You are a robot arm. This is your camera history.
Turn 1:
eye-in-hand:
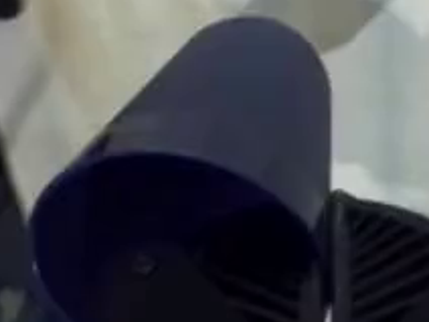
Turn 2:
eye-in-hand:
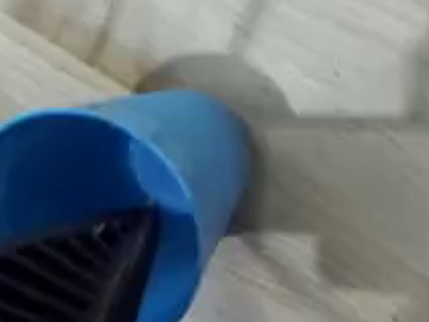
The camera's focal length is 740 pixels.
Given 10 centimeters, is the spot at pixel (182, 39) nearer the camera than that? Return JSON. {"answer": false}
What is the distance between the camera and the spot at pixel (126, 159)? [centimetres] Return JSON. {"answer_cm": 32.0}
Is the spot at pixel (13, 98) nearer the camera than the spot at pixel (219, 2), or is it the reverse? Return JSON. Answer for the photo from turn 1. {"answer": "spot at pixel (219, 2)"}
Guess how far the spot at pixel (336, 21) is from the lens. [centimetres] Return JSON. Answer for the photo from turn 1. {"answer_cm": 28.8}
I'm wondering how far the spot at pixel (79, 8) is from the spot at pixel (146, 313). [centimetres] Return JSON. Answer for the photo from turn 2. {"answer_cm": 13.7}
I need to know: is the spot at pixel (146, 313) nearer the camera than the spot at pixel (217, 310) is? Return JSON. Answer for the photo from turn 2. {"answer": true}
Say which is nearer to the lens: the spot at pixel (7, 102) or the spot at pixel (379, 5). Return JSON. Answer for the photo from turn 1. {"answer": "spot at pixel (379, 5)"}
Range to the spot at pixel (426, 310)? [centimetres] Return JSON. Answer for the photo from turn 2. {"answer_cm": 30.4}
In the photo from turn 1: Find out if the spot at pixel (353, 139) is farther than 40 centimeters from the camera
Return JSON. {"answer": false}
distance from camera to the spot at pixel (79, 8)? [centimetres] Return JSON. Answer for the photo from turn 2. {"answer_cm": 31.6}
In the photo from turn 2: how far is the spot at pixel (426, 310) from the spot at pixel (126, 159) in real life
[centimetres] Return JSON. {"answer_cm": 14.2}
